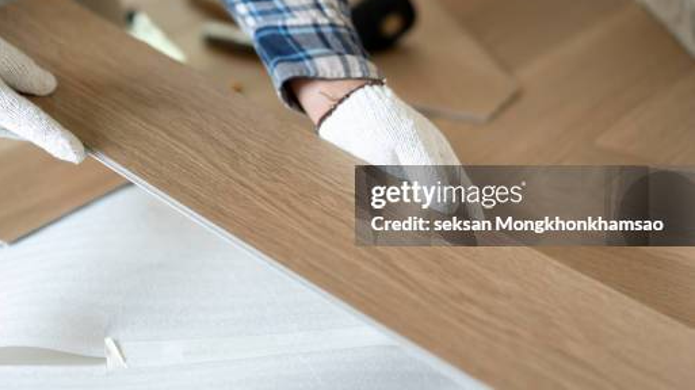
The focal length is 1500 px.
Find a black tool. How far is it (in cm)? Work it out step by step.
Position in the image: (367, 25)
Endpoints: (205, 38), (416, 16)
Apparent span = √((416 - 205)² + (38 - 16)²) = 212 px
Actual span ≈ 24.6 cm
Depth = focal length · actual span / apparent span = 1500 · 24.6 / 212 = 174.1 cm
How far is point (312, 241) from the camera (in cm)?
110.8
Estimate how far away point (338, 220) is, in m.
1.128
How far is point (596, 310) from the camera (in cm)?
104.6
